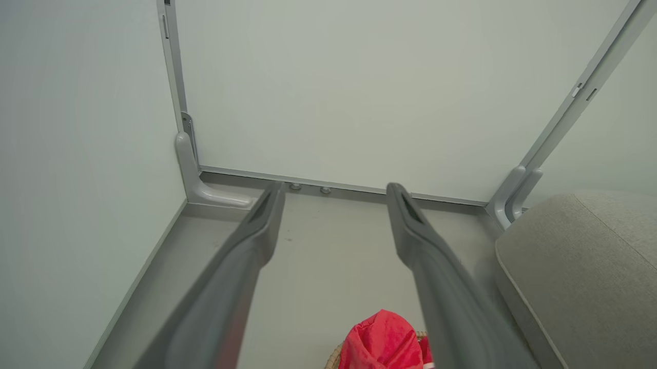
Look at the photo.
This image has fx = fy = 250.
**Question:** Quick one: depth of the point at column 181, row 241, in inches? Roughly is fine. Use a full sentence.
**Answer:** Looking through the camera, the point at column 181, row 241 is about 24 in away.

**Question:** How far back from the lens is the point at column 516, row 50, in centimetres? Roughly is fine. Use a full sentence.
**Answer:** Measured from the camera, the point at column 516, row 50 is 56 cm away.

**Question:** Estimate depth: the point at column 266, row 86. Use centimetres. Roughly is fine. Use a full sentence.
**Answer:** Looking through the camera, the point at column 266, row 86 is about 58 cm away.

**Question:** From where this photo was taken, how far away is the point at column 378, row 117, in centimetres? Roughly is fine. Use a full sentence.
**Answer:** The depth of the point at column 378, row 117 is 64 cm.

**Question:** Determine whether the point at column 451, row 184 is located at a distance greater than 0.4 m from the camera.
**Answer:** yep

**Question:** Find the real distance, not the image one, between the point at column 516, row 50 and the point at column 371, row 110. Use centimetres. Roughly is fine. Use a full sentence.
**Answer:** The actual distance between the point at column 516, row 50 and the point at column 371, row 110 is close to 35 cm.

